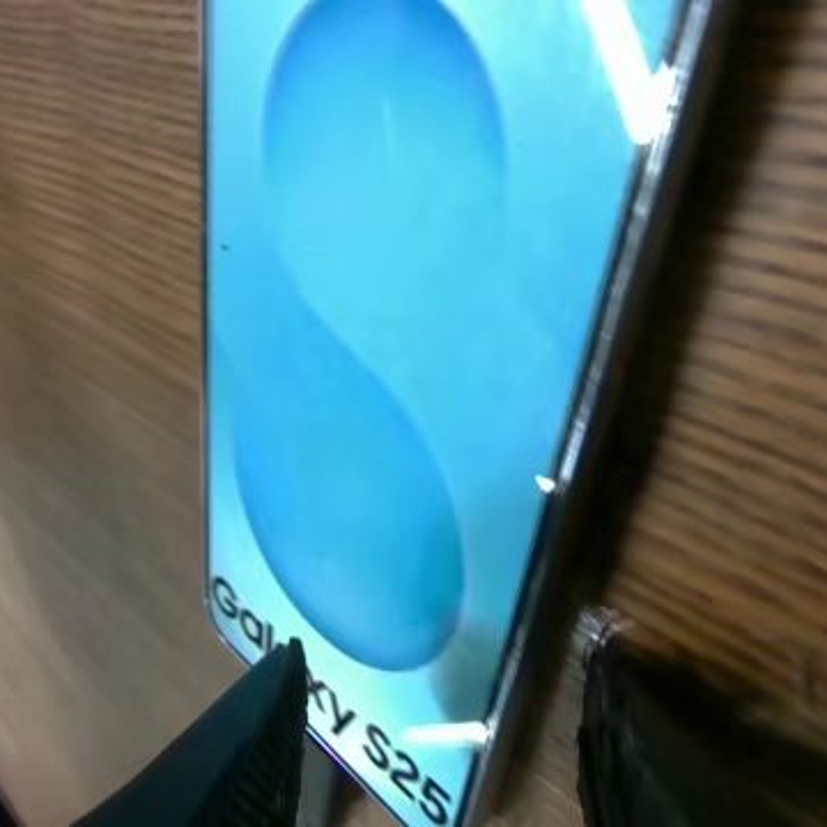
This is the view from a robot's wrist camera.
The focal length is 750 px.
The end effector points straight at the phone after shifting 0.0 cm right and 6.5 cm up.
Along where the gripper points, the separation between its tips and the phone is 0.8 cm.
